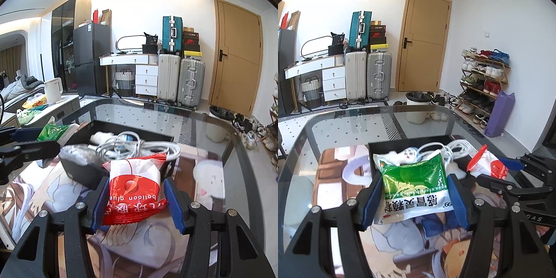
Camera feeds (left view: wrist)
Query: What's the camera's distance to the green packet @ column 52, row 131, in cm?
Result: Depth: 13.6 centimetres.
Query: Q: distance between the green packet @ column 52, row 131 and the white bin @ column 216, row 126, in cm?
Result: Around 53.7 centimetres, point to point.
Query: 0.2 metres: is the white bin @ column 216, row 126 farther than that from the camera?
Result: Yes
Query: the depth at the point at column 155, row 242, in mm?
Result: Estimated at 141 millimetres.
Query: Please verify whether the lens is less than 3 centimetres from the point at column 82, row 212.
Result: No
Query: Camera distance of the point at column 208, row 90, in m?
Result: Approximately 2.002 metres.
